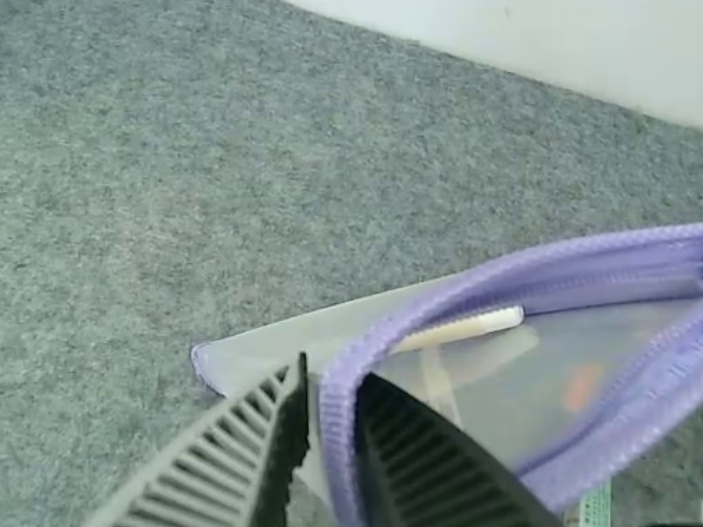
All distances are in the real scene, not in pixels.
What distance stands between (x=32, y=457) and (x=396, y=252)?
204 mm

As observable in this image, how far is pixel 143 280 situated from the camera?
0.32 m

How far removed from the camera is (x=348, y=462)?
113mm

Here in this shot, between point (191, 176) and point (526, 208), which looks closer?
point (191, 176)

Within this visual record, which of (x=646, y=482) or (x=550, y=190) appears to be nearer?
(x=646, y=482)

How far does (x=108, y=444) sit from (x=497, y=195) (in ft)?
0.85

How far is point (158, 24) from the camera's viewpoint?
0.40 metres

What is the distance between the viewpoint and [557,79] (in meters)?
0.44

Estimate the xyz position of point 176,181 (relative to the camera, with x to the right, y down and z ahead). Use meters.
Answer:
(-0.097, -0.045, 0.348)

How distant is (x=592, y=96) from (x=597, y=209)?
9.7 cm

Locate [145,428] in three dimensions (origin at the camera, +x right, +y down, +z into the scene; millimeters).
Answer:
(-94, 75, 286)

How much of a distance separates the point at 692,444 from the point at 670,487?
0.098 feet

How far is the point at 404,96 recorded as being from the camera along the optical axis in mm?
411

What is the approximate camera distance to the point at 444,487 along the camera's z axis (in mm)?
93

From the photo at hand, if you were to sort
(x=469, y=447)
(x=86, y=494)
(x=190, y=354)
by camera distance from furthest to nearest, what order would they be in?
(x=190, y=354)
(x=86, y=494)
(x=469, y=447)

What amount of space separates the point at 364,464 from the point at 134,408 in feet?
0.69

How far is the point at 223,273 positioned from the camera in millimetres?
329

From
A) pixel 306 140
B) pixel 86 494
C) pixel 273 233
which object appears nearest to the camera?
pixel 86 494

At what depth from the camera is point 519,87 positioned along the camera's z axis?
1.428 ft

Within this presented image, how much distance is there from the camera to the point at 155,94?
372mm

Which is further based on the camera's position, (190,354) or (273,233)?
(273,233)

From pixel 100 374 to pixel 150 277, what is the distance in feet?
0.18

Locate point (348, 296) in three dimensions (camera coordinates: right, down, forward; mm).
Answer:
(-2, 18, 336)
